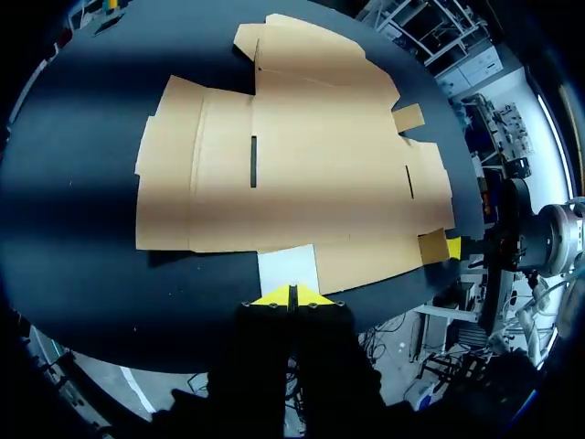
- depth from camera for the point at [452, 176]
- Approximately 11.3 in.
- Is the point at [445, 269] farther from the camera than the point at [292, 258]?
- Yes.
- What's the distance from my viewpoint to the point at [231, 309]?
- It's 4.7 in away.
